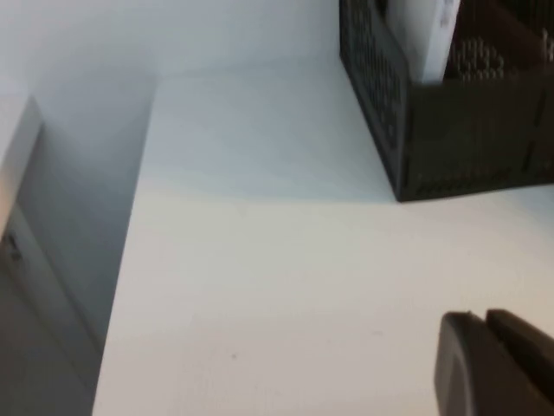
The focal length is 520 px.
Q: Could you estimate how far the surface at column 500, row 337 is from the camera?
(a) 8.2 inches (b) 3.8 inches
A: b
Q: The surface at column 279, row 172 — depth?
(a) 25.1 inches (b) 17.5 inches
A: b
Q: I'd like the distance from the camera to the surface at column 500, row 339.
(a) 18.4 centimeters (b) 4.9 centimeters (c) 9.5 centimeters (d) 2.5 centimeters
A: c
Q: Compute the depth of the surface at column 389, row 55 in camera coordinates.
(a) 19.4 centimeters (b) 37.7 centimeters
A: b
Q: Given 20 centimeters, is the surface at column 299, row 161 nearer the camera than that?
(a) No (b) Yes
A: a
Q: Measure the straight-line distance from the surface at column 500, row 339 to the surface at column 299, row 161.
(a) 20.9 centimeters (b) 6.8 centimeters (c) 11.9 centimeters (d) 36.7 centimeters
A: d
